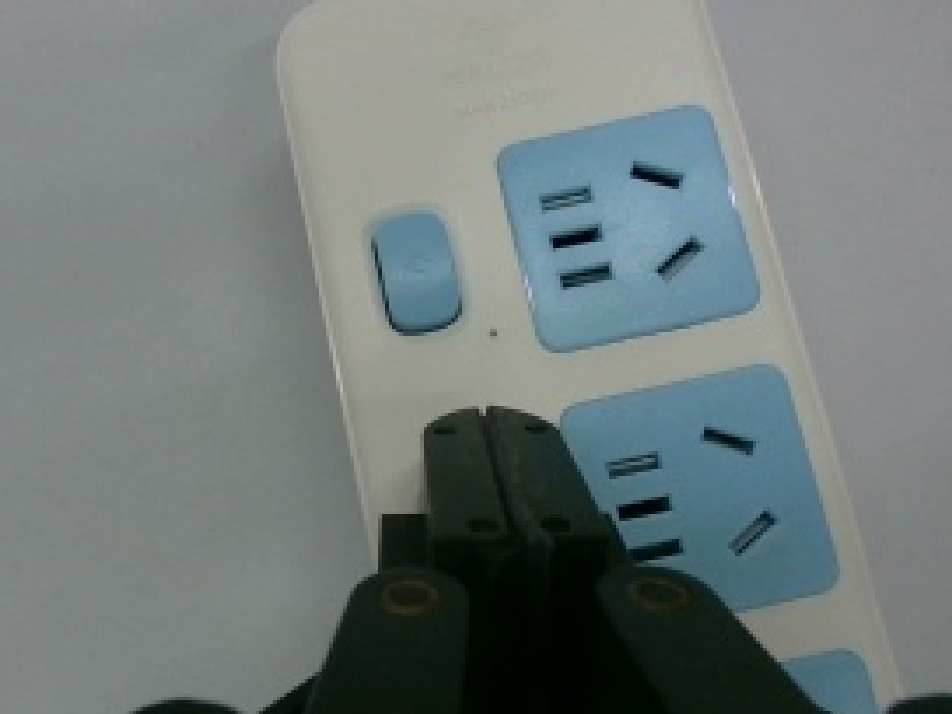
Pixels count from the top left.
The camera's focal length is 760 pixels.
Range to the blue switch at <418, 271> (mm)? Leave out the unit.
115
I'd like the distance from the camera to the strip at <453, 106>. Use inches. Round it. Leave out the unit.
5
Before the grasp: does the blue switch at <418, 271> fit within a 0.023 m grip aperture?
yes
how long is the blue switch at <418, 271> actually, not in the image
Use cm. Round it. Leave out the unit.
2
